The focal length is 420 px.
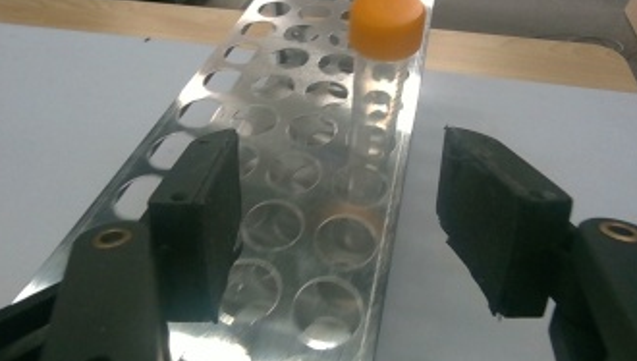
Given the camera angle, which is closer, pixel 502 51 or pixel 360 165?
pixel 360 165

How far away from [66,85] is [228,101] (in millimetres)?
202

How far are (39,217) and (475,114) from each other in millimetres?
275

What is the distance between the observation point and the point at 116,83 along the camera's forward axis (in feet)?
1.01

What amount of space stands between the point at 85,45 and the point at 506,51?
1.205 ft

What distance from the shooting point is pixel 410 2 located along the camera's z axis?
0.381 ft

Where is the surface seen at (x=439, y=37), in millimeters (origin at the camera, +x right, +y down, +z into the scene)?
(113, -135, 392)

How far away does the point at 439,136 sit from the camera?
0.27m

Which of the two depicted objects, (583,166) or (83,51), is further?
(83,51)

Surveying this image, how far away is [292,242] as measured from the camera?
12.2 cm

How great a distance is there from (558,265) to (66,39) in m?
0.40

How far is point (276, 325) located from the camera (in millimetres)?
100

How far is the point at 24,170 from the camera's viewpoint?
0.25 metres

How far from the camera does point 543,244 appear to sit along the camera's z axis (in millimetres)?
76

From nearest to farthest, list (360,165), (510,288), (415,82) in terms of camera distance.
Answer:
(510,288) < (360,165) < (415,82)

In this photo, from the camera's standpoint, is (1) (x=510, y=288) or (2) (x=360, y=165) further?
(2) (x=360, y=165)

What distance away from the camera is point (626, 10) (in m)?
1.81

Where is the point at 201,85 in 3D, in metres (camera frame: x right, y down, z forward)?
(-0.052, -0.042, 0.186)

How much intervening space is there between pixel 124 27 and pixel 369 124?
36.1cm

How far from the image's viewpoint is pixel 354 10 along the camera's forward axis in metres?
0.12

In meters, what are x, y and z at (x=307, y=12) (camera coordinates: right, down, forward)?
(-0.006, -0.094, 0.232)

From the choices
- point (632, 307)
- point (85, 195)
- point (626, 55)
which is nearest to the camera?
point (632, 307)

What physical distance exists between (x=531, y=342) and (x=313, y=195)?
123mm
